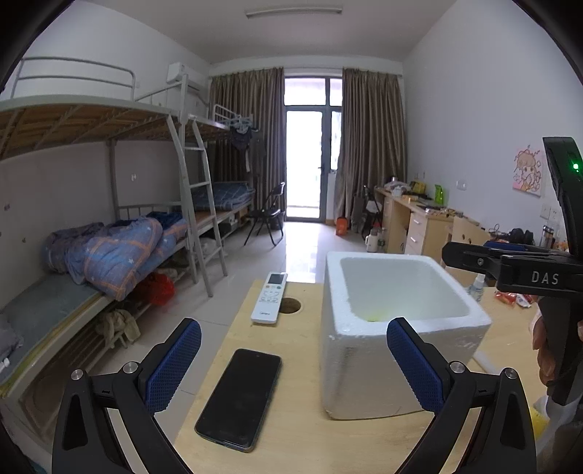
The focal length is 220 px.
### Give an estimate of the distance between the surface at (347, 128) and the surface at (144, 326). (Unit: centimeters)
approximately 363.5 cm

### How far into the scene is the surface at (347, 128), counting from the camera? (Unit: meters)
approximately 3.085 m

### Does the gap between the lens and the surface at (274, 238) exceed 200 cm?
yes

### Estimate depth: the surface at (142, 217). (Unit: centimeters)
approximately 133.7 cm

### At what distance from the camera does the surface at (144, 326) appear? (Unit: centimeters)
approximately 131.2 cm

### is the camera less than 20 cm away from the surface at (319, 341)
no

